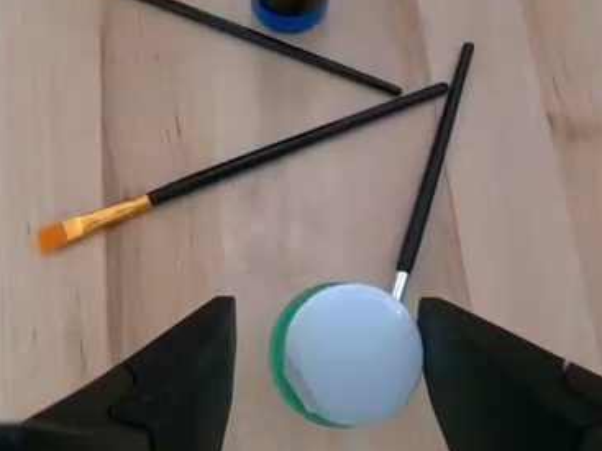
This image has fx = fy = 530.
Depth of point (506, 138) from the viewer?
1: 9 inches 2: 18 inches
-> 1
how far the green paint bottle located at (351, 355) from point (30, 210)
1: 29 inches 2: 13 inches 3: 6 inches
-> 3
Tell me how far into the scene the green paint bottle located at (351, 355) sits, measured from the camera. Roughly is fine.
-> 4 inches.
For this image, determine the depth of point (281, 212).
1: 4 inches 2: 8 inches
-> 2
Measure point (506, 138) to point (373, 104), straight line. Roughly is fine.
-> 2 inches.
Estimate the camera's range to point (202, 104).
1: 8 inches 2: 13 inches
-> 1
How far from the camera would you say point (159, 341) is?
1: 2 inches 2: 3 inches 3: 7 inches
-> 2
